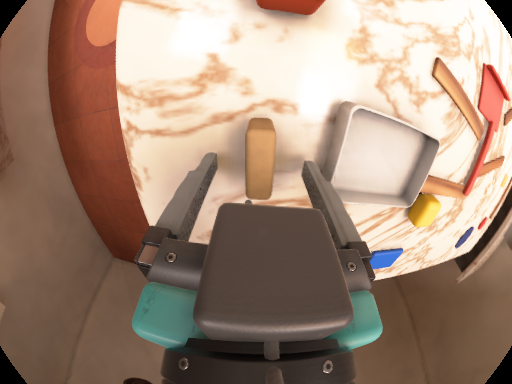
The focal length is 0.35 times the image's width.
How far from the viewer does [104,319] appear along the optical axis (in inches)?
48.78

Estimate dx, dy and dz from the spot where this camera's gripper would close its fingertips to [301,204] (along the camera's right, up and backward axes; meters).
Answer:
(0.051, -0.041, -0.047)

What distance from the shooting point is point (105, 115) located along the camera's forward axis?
913 mm

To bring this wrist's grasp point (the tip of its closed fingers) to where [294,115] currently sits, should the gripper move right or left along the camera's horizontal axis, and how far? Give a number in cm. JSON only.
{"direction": "right", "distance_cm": 3.2}

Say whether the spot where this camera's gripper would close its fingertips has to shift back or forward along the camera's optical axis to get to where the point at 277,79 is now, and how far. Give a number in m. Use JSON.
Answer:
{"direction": "back", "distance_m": 0.031}

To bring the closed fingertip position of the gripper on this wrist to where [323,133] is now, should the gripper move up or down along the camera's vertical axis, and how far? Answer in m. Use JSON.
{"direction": "up", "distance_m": 0.031}

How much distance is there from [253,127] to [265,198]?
5.8 cm

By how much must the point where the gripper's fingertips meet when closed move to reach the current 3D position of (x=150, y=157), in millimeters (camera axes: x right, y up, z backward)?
(-125, 13, -13)

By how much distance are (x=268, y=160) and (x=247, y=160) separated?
1.5 centimetres

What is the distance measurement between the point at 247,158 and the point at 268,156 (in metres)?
0.01

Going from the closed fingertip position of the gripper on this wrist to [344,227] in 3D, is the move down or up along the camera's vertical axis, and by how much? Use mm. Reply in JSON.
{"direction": "down", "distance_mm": 46}

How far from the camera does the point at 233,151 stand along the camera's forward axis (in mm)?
177

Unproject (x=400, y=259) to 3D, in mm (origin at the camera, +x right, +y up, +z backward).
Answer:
(338, -158, -305)

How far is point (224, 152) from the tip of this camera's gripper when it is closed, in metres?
0.04

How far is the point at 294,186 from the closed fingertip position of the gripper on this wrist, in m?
0.05

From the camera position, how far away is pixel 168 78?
0.13 meters

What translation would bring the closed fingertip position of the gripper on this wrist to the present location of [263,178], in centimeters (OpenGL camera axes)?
(0.1, -1.6, 3.0)

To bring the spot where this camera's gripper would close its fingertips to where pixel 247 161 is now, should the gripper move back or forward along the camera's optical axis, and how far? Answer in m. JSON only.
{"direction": "back", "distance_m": 0.037}

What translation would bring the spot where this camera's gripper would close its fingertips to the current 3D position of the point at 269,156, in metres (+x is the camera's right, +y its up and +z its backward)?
(0.005, -0.001, 0.041)

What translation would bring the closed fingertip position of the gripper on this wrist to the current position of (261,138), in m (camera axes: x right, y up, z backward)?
(0.000, 0.010, 0.048)
